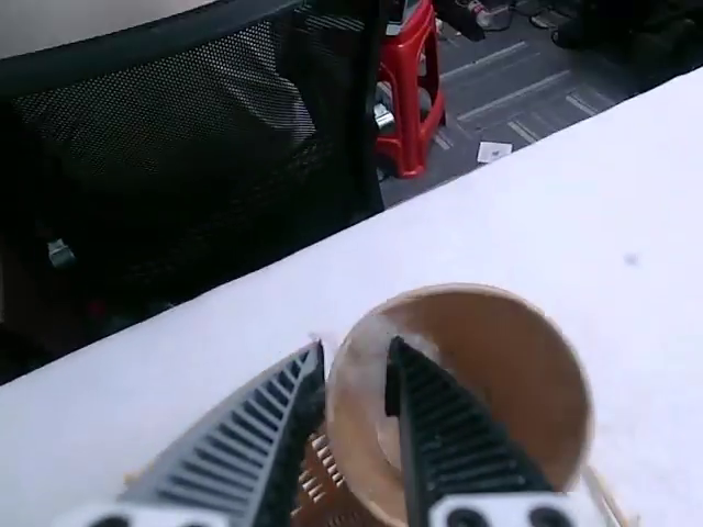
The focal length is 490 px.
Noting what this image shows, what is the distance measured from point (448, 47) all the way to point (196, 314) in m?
1.823

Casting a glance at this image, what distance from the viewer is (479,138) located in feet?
5.321

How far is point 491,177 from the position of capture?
17.50 inches

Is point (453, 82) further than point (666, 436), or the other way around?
point (453, 82)

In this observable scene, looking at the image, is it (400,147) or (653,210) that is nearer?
(653,210)

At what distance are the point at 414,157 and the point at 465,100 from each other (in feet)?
1.277

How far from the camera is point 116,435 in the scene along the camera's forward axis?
379 millimetres

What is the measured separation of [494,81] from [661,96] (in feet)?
4.641

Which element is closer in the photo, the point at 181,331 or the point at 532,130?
the point at 181,331

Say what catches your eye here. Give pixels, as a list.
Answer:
- brown paper cup (525, 379)
- black mesh chair (177, 165)

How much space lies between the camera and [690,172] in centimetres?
40.8

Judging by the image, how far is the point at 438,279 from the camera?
39.8cm

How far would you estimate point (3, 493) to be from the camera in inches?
14.63

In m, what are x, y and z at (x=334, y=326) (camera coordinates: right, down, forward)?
(-0.012, 0.047, 0.393)

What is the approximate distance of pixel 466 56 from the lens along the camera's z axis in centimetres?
187.9

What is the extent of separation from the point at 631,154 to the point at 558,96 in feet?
4.610

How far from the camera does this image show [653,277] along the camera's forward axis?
0.364 meters

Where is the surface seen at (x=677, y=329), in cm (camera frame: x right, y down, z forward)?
(22.4, 4.3, 34.1)
